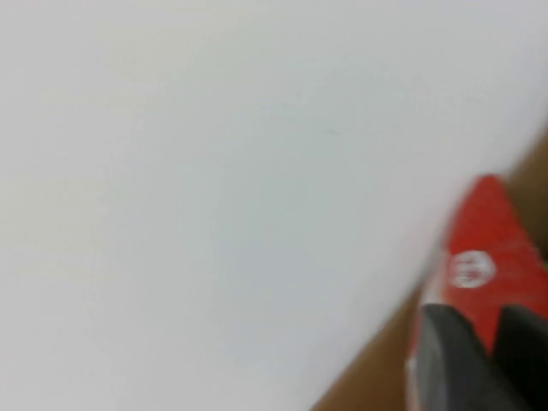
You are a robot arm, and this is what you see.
Estimate how far from the lens the spot at (248, 44) is.
1. 19.7 cm
2. 28.7 cm

2

i need the depth for the spot at (376, 115)
1. 16.0 cm
2. 8.1 cm
3. 31.5 cm
4. 4.1 cm

3

What's the distance from my viewpoint to the spot at (18, 180)?
1. 14.1 cm
2. 30.8 cm

2

camera to the spot at (461, 86) distance pls
1. 19.8 cm
2. 31.6 cm

2

